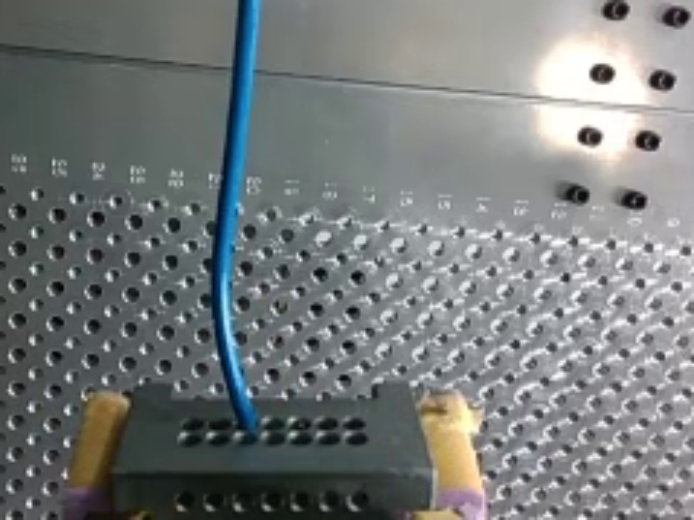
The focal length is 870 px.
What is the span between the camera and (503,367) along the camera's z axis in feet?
1.608

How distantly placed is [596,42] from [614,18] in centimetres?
1.3

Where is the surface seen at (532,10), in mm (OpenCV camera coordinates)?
(89, -120, 441)

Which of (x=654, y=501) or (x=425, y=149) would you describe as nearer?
(x=425, y=149)

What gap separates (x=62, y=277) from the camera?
0.451 m

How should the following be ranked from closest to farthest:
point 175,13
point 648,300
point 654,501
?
1. point 175,13
2. point 648,300
3. point 654,501

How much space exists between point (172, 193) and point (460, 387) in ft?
0.626

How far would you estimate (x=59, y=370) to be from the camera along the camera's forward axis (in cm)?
46.4

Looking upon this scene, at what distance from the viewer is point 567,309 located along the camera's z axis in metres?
0.485

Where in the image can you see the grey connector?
(271, 474)

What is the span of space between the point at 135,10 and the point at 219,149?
78 millimetres

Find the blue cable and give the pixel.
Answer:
[227, 216]

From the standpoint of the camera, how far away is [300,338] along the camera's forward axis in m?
0.474

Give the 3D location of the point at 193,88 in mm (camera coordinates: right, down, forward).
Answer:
(-76, -85, 433)

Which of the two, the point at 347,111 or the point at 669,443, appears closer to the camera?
the point at 347,111

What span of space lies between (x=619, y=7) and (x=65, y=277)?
308 mm

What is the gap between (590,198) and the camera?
46.9cm

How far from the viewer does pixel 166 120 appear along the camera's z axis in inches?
17.16

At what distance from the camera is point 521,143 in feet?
1.502
